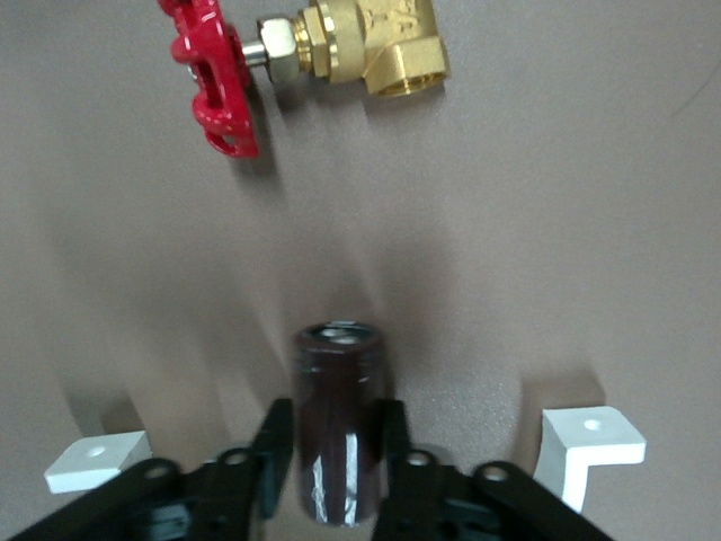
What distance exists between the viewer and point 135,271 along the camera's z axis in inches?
6.18

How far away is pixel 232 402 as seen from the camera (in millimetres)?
166

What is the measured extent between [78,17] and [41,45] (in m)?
0.016

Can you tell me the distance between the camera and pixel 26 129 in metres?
0.148

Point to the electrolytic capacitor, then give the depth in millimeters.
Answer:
[338,383], 133 millimeters

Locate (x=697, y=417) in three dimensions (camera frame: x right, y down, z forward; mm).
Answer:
(125, 53, 162)

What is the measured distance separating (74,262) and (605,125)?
19.0 cm

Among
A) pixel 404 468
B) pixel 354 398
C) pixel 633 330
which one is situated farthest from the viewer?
pixel 633 330

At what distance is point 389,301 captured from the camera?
15.6cm

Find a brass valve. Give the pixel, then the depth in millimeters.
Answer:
(362, 45), 117 millimeters

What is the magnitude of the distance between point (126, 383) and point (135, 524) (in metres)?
0.079

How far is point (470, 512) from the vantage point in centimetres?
10.5

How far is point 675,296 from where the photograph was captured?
0.153 metres

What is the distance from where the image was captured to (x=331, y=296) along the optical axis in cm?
15.7

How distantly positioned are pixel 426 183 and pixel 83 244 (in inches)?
4.86

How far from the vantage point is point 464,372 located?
16.1 cm

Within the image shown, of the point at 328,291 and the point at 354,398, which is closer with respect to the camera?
the point at 354,398

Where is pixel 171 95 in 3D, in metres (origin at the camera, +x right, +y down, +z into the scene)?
(-0.064, -0.060, 0.144)

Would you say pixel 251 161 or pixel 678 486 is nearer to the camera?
pixel 251 161
